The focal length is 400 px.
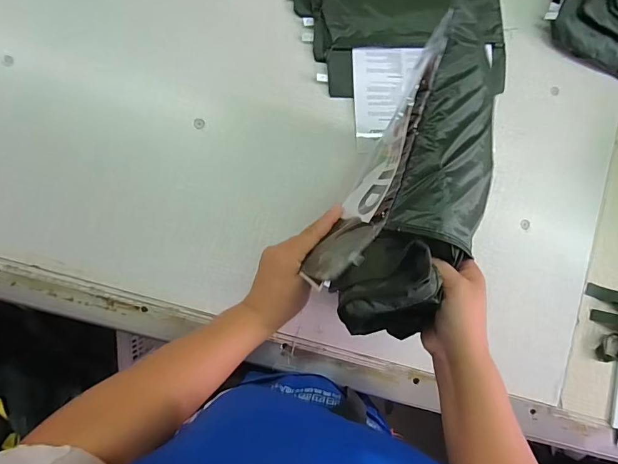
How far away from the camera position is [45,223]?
20.86 inches

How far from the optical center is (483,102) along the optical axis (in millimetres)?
359

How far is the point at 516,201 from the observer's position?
0.579m

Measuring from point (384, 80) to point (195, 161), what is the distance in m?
0.288

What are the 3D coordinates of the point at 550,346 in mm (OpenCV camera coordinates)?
(361, 172, 559)

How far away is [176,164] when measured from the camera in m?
0.550

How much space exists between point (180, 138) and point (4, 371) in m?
0.940

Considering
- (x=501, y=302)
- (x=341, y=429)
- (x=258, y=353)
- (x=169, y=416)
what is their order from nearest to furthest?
(x=341, y=429) → (x=169, y=416) → (x=258, y=353) → (x=501, y=302)

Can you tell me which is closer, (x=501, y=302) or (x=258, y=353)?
(x=258, y=353)

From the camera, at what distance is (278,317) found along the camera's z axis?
39.6 centimetres

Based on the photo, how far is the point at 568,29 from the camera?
1.942 feet

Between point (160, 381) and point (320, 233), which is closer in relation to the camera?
point (160, 381)

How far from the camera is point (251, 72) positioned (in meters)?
0.572

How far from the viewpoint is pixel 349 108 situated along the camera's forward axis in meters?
0.570

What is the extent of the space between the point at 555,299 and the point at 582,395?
14.9 centimetres

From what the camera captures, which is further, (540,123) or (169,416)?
(540,123)

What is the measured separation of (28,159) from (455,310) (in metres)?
0.554

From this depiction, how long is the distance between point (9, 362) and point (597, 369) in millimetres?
1333

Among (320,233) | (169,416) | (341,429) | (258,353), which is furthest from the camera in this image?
(258,353)

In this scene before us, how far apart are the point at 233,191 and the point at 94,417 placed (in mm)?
313

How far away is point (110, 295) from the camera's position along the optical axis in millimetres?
517

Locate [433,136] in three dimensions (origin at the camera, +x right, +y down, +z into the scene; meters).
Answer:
(0.112, -0.085, 0.353)

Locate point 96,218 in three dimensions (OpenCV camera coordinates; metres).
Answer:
(-0.275, -0.015, 0.535)
